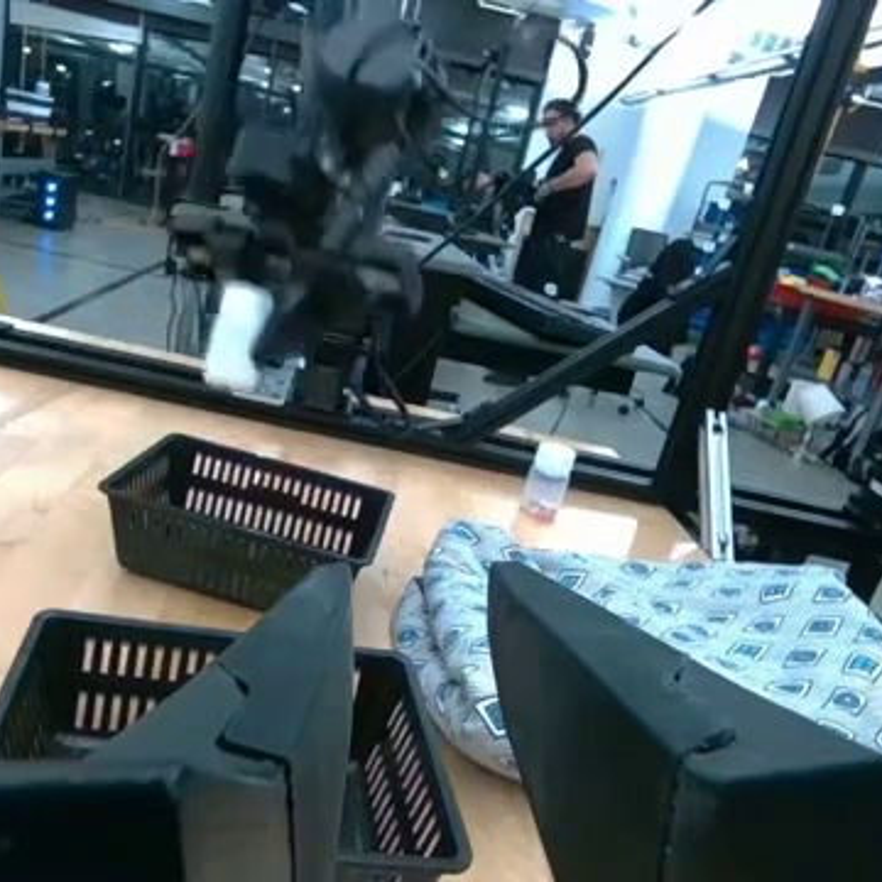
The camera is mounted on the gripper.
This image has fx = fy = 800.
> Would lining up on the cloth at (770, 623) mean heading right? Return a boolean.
True
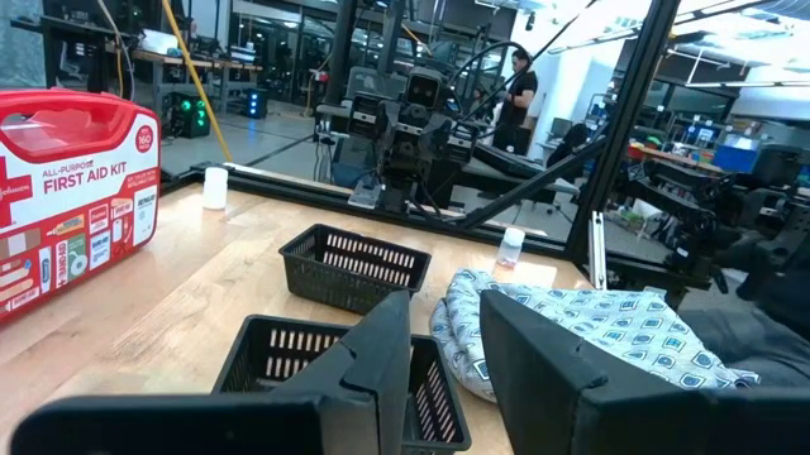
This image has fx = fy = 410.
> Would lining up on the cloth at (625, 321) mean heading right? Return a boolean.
True
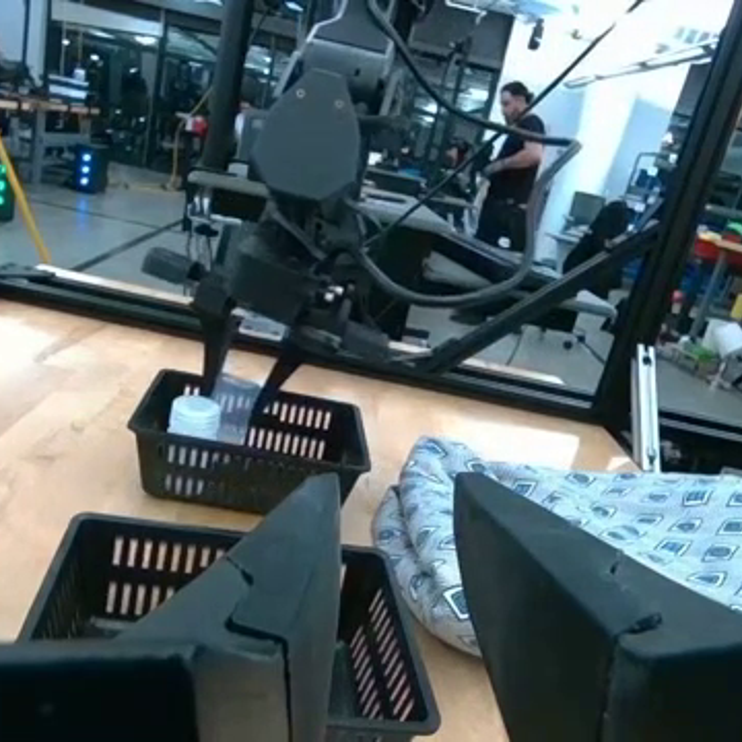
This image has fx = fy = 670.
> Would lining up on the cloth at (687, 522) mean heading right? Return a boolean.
True
